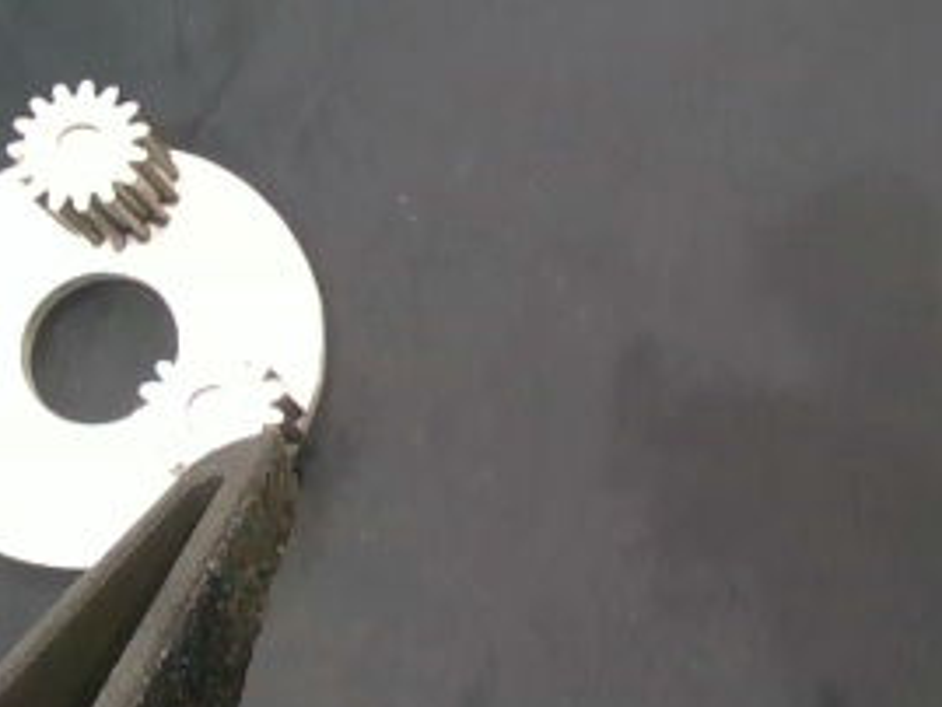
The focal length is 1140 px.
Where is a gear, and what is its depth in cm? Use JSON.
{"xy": [96, 162], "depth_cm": 33.7}
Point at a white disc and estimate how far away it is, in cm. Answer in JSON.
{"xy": [40, 481], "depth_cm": 34.8}
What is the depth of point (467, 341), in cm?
36.1
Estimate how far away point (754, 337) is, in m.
0.361
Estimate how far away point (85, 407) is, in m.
0.356
